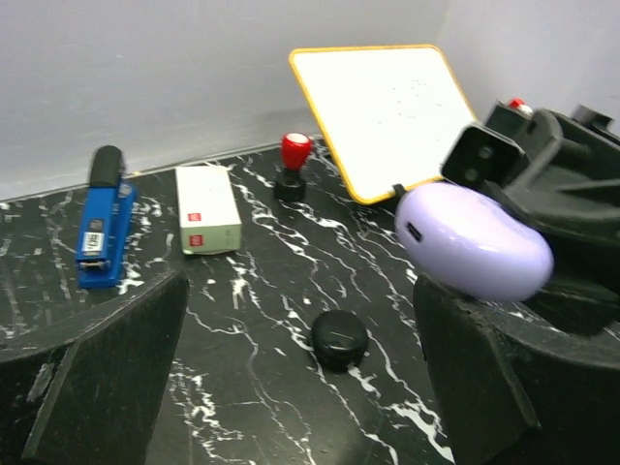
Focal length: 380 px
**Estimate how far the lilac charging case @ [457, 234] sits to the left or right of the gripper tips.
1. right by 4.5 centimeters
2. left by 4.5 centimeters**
1. right by 4.5 centimeters

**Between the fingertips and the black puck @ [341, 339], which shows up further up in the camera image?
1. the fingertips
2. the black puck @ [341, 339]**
1. the fingertips

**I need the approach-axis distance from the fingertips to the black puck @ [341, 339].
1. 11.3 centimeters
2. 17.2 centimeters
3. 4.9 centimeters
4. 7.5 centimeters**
3. 4.9 centimeters

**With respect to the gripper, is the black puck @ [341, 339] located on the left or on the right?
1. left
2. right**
2. right

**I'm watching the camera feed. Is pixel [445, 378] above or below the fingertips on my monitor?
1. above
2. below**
2. below

